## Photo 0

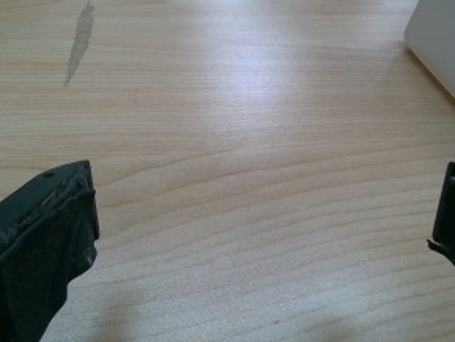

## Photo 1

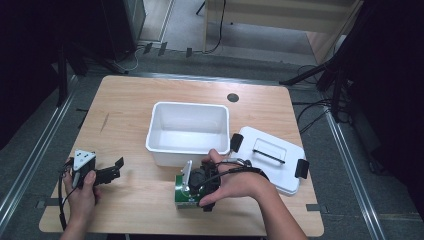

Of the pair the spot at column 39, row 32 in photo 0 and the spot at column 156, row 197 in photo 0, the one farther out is the spot at column 39, row 32 in photo 0.
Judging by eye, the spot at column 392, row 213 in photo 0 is 14.4 centimeters from the camera.
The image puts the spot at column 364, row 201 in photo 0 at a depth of 14.7 centimeters.
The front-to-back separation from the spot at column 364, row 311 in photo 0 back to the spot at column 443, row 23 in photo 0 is 8.4 centimeters.
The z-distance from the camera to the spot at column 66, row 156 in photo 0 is 14.6 centimeters.
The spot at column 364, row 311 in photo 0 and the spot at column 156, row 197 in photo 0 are 8.6 centimeters apart.
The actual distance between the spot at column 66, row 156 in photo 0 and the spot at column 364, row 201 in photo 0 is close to 12.9 centimeters.
